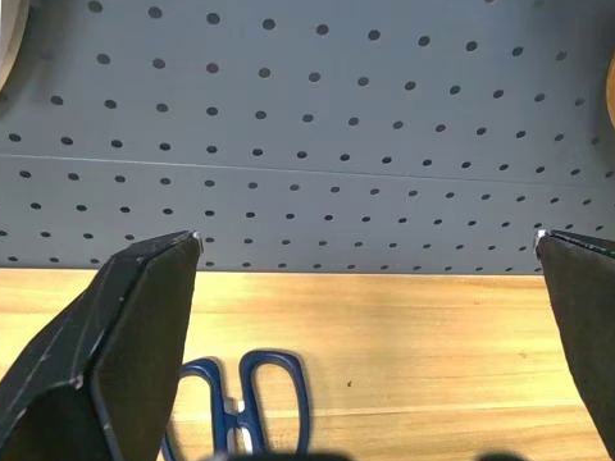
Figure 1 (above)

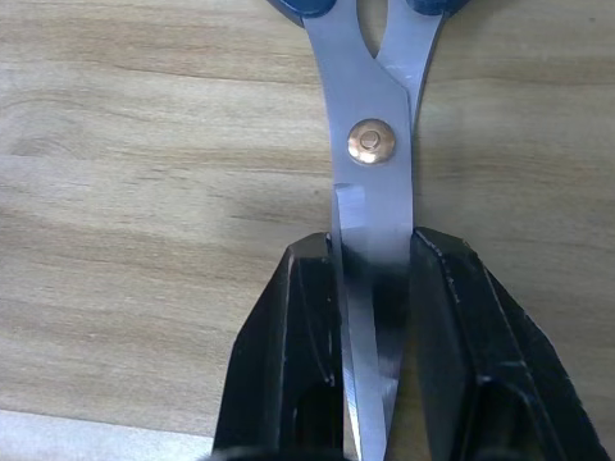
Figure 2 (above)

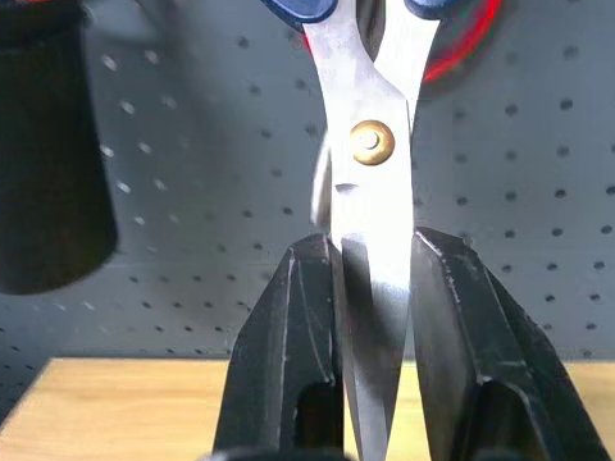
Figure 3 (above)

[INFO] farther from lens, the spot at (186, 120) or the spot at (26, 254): the spot at (186, 120)
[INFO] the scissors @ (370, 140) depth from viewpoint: 0.099 m
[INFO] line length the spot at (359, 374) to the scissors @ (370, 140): 0.048 m
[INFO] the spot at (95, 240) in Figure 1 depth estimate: 0.316 m
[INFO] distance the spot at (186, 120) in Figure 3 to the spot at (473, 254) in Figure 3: 0.202 m
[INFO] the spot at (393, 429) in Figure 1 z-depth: 0.288 m
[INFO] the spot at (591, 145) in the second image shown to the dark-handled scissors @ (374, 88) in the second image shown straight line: 0.050 m
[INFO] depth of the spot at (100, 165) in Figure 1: 0.273 m
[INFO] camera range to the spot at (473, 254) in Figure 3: 0.088 m
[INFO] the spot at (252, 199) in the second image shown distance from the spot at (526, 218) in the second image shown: 0.062 m
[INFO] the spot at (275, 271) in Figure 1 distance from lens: 0.354 m
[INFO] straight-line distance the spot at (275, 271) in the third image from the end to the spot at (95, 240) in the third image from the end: 0.117 m
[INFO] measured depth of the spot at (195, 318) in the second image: 0.118 m
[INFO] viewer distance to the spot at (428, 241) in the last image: 0.093 m
